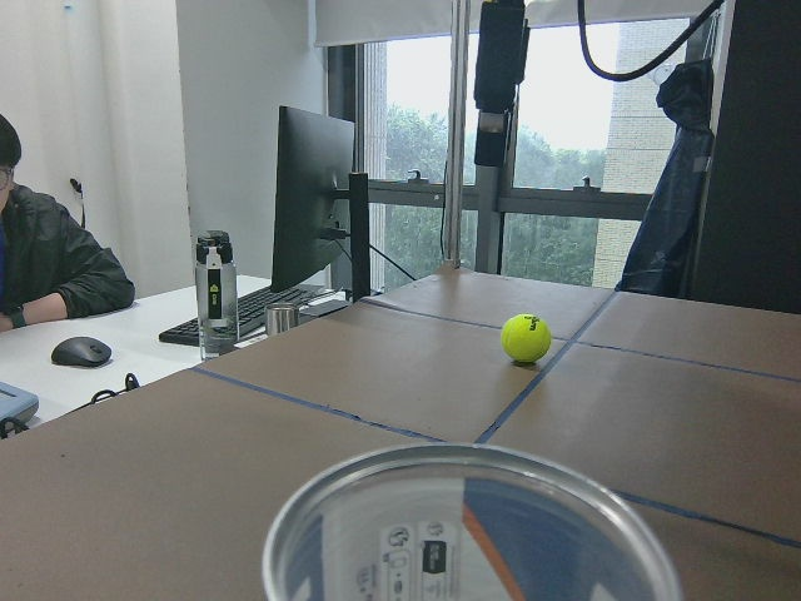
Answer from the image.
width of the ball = 7 cm
